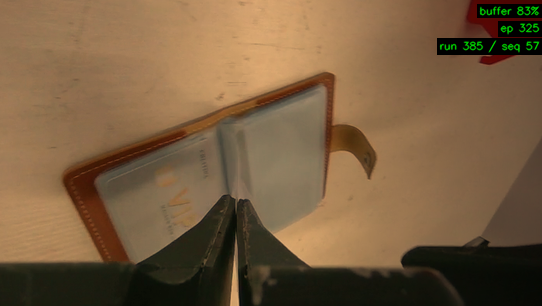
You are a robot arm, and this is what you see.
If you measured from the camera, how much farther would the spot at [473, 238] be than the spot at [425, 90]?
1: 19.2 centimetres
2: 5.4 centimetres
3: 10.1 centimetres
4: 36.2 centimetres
4: 36.2 centimetres
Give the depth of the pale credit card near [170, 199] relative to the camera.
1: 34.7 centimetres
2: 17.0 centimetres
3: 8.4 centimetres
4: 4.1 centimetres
2: 17.0 centimetres
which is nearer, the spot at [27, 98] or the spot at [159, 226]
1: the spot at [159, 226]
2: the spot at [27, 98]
2: the spot at [27, 98]
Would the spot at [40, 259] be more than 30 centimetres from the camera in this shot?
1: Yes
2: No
2: No
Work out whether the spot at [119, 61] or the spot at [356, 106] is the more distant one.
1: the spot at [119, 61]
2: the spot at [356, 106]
2: the spot at [356, 106]
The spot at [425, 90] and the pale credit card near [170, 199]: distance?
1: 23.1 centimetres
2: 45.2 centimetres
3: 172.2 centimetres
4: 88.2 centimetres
1: 23.1 centimetres
